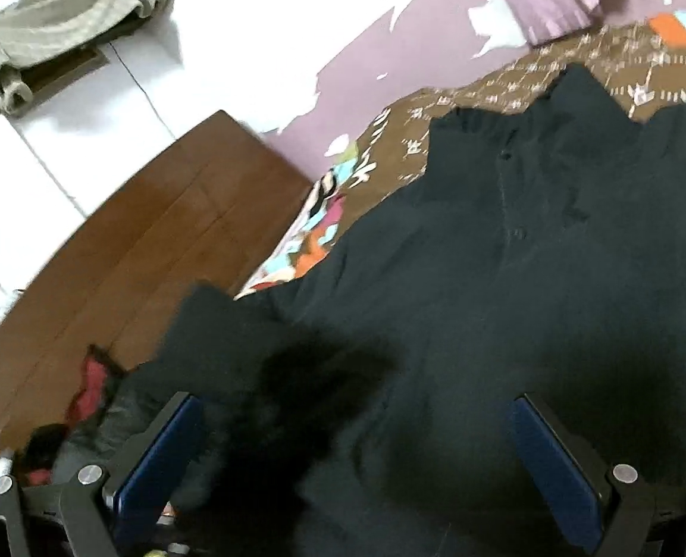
Question: Estimate the real-world distance between the spot at pixel (x=498, y=214) and the spot at pixel (x=663, y=221).
Answer: about 7.0 in

Question: Estimate the real-world distance between the spot at pixel (x=372, y=246) and the spot at pixel (x=252, y=185).
Answer: about 36.4 in

Question: Estimate the real-world distance between the spot at pixel (x=210, y=18) and the spot at pixel (x=503, y=411).
Answer: about 56.0 in

